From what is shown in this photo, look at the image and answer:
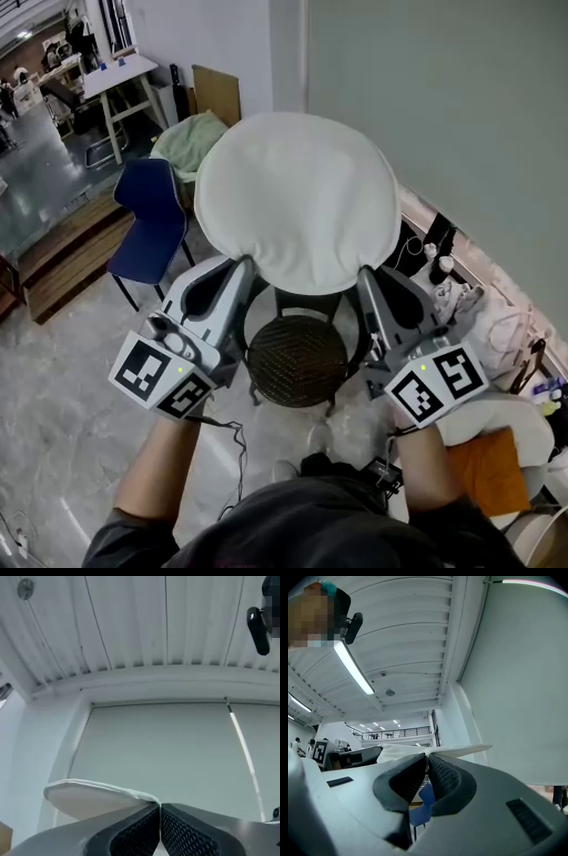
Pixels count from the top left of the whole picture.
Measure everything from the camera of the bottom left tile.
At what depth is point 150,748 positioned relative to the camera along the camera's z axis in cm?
113.6

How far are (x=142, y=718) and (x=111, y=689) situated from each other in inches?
21.03

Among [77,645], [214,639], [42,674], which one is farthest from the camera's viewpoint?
[42,674]

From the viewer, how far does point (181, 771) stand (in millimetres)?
942

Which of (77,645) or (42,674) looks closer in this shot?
(77,645)

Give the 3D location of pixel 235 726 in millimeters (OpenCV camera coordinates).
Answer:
(956, 76, 1128)

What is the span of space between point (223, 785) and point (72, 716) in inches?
61.00

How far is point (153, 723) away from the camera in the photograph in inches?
52.25

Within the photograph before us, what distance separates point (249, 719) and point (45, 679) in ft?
8.82

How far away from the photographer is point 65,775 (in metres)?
1.08

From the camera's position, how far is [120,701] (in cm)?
161.3

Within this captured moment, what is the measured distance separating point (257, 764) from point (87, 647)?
208.6cm

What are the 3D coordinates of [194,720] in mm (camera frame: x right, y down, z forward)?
(544, 34, 1261)

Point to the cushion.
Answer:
(96, 798)

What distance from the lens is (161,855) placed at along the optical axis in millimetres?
564

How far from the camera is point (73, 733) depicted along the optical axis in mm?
1299

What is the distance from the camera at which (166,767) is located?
3.243 ft

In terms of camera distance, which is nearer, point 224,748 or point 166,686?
point 224,748
